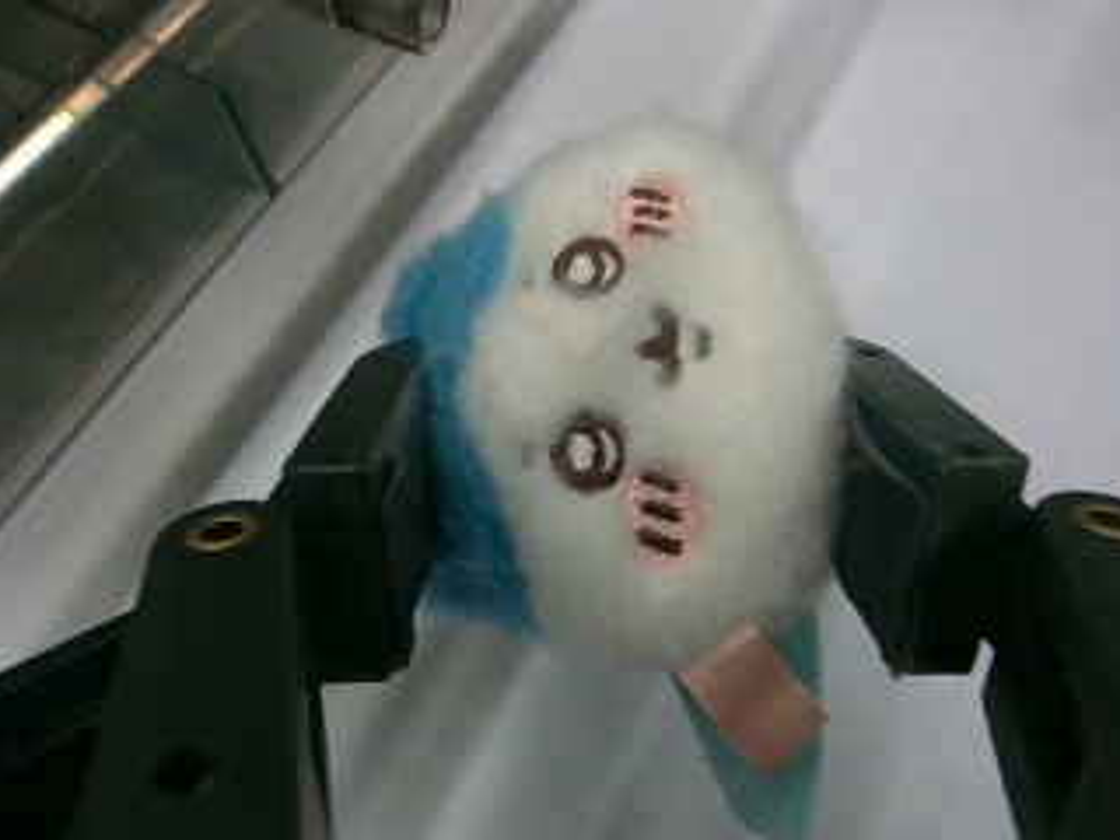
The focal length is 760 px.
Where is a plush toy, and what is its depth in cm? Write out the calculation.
Location: (617, 313)
Endpoints: (434, 462), (833, 483)
Size in the image = sqrt((833 - 434)^2 + (483 - 462)^2) = 400 px
Physical size: about 4.2 cm
Depth = focal length * physical size / size in the image = 760 * 4.2 / 400 = 8.0 cm
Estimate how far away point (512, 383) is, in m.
0.075
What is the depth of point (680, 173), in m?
0.079
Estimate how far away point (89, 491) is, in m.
0.157
